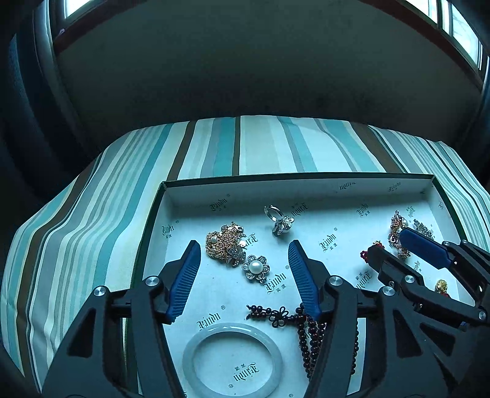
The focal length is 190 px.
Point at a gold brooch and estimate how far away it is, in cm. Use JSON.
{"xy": [227, 245], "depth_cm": 14.8}
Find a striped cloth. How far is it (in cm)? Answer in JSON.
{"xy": [92, 220], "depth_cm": 19.3}
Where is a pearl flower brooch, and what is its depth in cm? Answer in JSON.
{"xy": [256, 268], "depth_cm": 13.7}
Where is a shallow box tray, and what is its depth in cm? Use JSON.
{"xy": [300, 177], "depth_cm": 16.0}
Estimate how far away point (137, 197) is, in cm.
21.8
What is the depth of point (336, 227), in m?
0.160
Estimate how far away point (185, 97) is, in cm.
49.0
